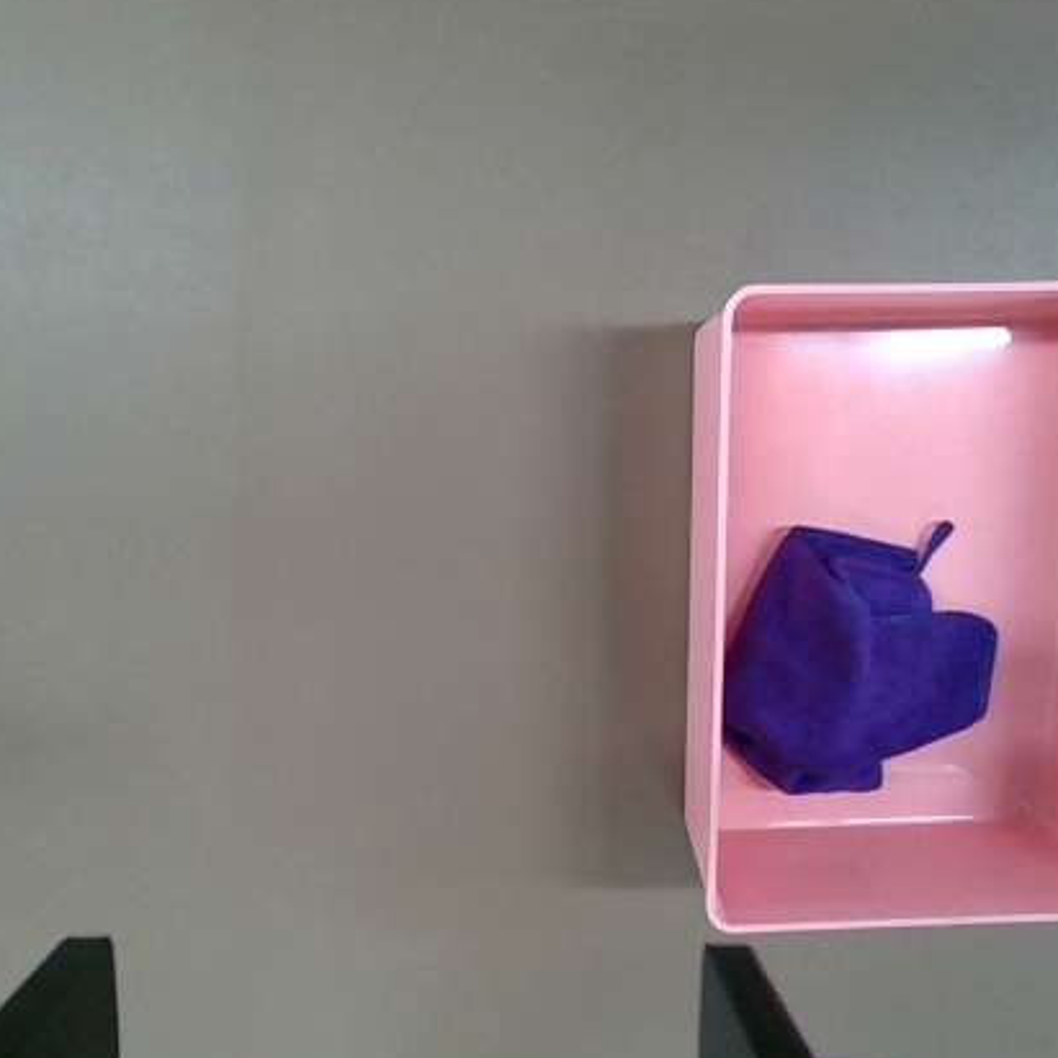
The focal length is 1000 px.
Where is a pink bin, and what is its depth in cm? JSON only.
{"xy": [943, 884], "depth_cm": 54.7}
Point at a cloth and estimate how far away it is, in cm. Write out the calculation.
Pixel: (853, 662)
Edges: (857, 535), (861, 790)
Apparent span = √((861 - 857)² + (790 - 535)²) = 255 px
Actual span ≈ 14.9 cm
Depth = focal length · actual span / apparent span = 1000 · 14.9 / 255 = 58.4 cm
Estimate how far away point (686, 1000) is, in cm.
63.7
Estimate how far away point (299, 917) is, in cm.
62.0
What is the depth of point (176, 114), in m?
0.52
